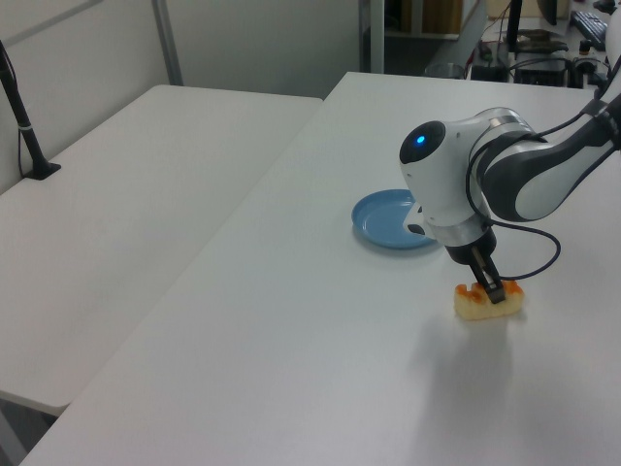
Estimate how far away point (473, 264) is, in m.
0.894
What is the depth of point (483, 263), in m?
0.893
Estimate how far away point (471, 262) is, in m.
0.891
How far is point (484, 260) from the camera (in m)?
0.890
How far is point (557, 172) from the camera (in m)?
0.697
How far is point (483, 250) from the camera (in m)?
0.878
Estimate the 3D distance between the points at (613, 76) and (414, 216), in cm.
32.6
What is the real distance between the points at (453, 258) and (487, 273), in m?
0.055
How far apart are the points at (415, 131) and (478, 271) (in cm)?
25.2
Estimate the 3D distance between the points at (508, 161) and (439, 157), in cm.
8.6
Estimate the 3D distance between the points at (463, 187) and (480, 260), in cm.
14.9
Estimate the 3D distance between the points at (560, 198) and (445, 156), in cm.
14.7
